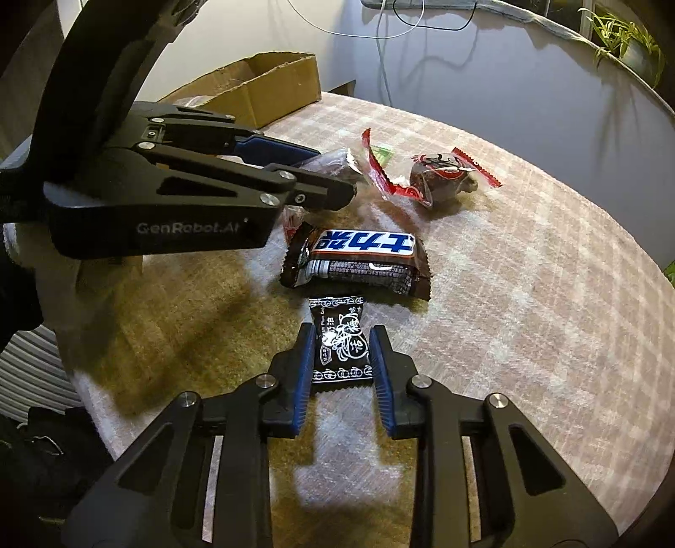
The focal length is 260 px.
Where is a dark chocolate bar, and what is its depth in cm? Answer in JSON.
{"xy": [373, 257], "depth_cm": 12.7}
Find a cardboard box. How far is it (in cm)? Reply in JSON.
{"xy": [261, 88], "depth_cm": 21.2}
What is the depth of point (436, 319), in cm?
12.9
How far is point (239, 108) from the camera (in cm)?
21.3
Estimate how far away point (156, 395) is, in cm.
11.1
